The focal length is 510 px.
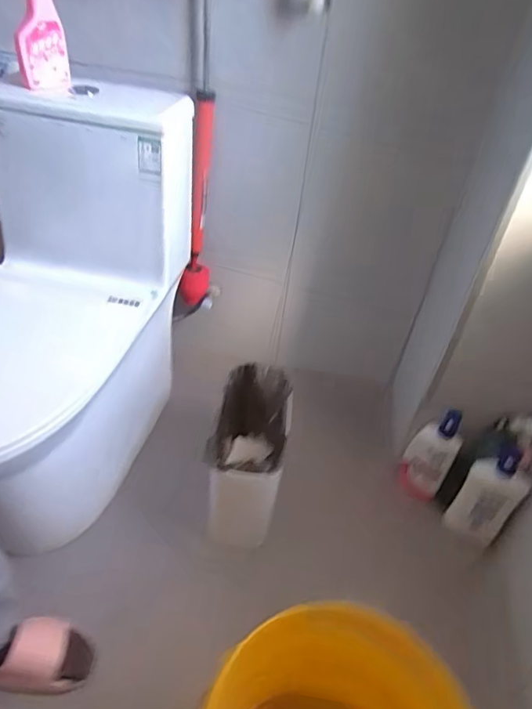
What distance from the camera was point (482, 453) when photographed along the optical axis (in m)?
1.086

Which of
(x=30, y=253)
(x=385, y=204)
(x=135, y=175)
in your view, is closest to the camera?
(x=135, y=175)

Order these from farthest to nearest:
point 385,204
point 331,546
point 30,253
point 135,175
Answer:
point 385,204 → point 331,546 → point 30,253 → point 135,175

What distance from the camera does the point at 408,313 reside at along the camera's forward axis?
1.396 metres

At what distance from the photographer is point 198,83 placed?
1.122m

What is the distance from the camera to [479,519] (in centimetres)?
108.8

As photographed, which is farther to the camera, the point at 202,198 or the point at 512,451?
the point at 202,198

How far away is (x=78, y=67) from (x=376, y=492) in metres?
1.261

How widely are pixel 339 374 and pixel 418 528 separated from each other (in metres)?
0.456

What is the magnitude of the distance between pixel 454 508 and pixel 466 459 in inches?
4.61

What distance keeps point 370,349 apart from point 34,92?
988 mm

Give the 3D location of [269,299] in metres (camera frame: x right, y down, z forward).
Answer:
(0.011, -0.147, 1.367)

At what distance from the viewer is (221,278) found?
4.511 feet

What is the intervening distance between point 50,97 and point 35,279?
358mm

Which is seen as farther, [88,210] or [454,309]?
[454,309]

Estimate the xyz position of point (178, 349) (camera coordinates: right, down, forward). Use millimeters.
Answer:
(-257, -14, 1493)

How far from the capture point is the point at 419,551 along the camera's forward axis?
1.136 m

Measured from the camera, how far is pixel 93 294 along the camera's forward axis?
1.028 meters

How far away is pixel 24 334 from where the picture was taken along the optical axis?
1.072 m

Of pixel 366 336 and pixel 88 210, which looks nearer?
pixel 88 210

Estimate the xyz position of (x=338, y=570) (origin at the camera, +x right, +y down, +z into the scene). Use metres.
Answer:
(0.162, 0.486, 1.163)

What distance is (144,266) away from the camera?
1.080 metres

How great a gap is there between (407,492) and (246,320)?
0.615m
